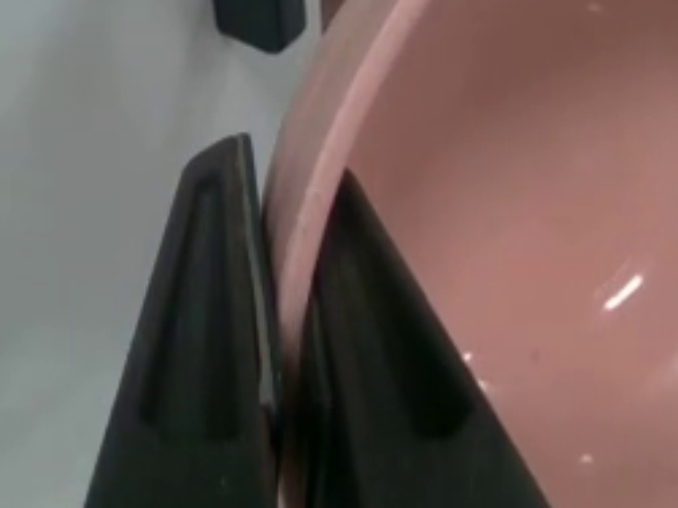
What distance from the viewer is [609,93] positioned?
0.506 ft

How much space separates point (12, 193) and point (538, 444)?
11.5cm

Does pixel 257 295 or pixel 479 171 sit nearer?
pixel 257 295

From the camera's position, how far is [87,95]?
18.6 cm

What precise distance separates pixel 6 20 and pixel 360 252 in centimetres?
9.6

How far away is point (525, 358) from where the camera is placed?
0.165 meters

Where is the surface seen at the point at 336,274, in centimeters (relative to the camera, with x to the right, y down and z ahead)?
(-0.1, 0.2, 9.2)

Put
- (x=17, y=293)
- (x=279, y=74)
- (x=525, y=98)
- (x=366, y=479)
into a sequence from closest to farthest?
1. (x=366, y=479)
2. (x=525, y=98)
3. (x=17, y=293)
4. (x=279, y=74)

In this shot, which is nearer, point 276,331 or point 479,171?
point 276,331

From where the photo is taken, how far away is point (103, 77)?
18.7 cm

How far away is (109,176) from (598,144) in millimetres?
110

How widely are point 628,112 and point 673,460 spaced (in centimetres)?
6.3

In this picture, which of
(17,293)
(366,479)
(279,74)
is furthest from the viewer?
(279,74)

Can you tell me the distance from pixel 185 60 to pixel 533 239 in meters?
0.095

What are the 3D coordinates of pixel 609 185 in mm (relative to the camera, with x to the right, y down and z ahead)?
(46, -12, 162)

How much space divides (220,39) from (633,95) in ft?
0.336

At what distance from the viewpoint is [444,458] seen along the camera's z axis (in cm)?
7.8

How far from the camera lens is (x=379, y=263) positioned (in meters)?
0.093

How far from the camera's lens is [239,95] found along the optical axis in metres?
0.240

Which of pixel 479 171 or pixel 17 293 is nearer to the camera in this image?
pixel 479 171

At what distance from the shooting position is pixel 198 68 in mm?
215

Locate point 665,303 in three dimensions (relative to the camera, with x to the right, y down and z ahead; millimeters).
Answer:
(58, 9, 171)

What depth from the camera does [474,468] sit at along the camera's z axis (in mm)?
77
